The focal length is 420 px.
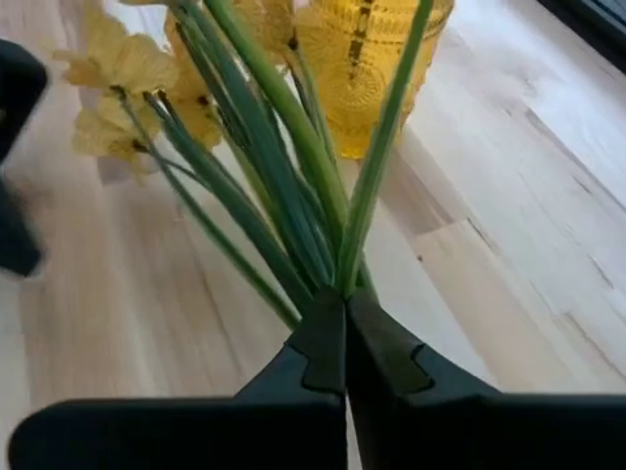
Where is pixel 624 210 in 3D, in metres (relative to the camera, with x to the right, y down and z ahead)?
(0.180, -0.014, 0.246)

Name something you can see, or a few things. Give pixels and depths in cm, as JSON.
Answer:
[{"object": "yellow vase", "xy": [374, 65], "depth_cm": 20.3}]

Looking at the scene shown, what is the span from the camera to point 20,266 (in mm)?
144

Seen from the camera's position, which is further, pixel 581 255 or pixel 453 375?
pixel 581 255

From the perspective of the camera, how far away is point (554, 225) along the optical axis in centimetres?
23.5

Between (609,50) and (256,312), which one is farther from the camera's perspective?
(609,50)

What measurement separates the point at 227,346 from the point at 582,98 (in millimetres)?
293

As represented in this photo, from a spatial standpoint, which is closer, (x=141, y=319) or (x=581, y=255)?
(x=141, y=319)

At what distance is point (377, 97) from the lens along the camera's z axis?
0.213 m

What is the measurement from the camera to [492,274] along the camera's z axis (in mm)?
214

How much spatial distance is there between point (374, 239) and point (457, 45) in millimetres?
192

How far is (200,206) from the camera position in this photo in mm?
214

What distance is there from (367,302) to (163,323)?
0.119m

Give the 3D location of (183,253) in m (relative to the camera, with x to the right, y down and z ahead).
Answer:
(-0.063, 0.009, 0.201)

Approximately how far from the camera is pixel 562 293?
21.3 cm

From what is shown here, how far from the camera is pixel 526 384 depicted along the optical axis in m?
0.186

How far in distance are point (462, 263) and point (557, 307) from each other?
49mm

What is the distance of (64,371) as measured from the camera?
0.167 m
